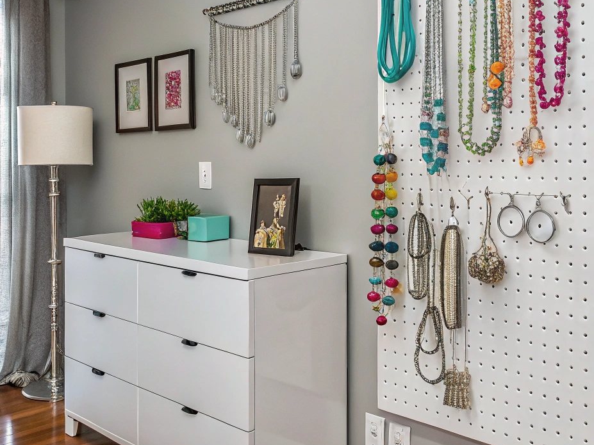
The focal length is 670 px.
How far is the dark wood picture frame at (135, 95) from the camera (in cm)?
327.1
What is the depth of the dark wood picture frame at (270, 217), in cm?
235.9
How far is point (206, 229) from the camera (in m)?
2.695
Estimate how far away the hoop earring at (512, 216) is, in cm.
189.6
